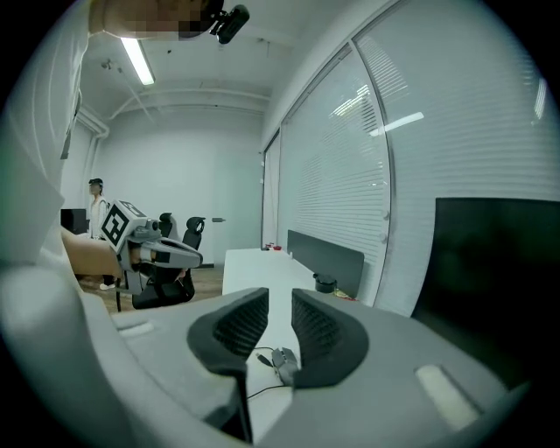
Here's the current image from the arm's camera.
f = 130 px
Looking at this photo, what's the depth of the spot at pixel (340, 135)? Reply in plain English. Depth: 27.2 in.
How far back from the lens is the spot at pixel (210, 211)? Reply in plain English. It's roughly 89.4 in from the lens.
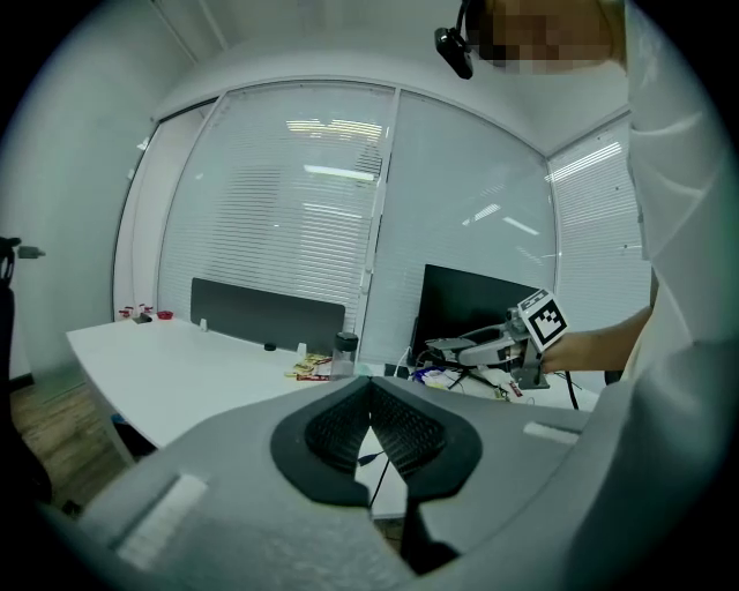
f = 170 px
Looking at this photo, what's the depth of the spot at pixel (413, 287)? Reply in plain English. Depth: 30.7 in.
How far back from the lens is the spot at pixel (407, 224)? Reply in plain English. It's roughly 30.4 in from the lens.
